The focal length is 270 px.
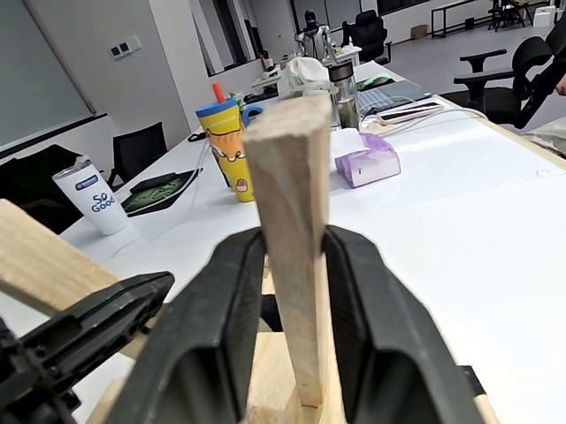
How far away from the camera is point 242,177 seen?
1.897 feet

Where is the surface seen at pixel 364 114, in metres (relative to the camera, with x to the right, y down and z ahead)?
(0.247, -0.356, 0.869)

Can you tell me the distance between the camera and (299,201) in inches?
3.29

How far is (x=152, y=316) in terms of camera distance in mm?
166

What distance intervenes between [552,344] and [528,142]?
41.6cm

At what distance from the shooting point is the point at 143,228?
0.658 m

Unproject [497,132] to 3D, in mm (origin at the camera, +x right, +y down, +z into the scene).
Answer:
(417, -185, 537)

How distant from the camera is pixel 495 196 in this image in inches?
15.09

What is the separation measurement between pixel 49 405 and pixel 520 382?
29.7 cm

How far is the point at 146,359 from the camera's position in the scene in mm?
54

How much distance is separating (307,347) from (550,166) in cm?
48.9

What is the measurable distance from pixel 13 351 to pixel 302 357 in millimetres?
137

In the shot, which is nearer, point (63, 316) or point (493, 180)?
point (63, 316)

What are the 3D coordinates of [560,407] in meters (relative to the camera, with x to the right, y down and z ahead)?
(0.189, 0.128, 0.180)

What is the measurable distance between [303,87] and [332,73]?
0.857 meters

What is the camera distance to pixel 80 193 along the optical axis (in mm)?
614

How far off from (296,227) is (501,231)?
0.348 metres

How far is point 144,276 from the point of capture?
177mm

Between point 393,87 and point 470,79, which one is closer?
point 393,87

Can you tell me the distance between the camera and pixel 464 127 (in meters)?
0.597

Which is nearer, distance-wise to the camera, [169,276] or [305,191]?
[305,191]

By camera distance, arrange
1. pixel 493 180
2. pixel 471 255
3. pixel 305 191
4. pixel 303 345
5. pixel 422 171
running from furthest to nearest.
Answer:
pixel 422 171
pixel 493 180
pixel 471 255
pixel 303 345
pixel 305 191

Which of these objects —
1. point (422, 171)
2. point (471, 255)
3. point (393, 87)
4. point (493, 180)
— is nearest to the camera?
point (471, 255)
